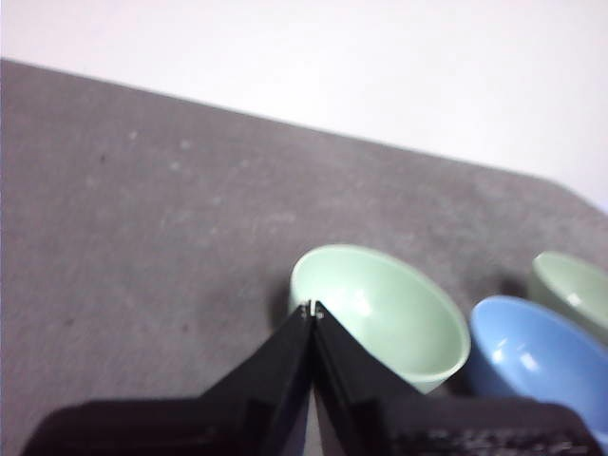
- In the image, does the gripper appear to the left of the blue bowl at (528,351)?
= yes
- Along the gripper's pointing axis, does a displacement of 100 mm bring the fingertips beyond the plane level with the blue bowl at (528,351)?
= no
- Which way along the left-right axis of the frame is the green bowl at (400,315) from the hand?
= right
- If we drive the gripper forward 100 mm, do the fingertips stop short of the point where they'd be even with the green bowl at (400,315)?
= yes
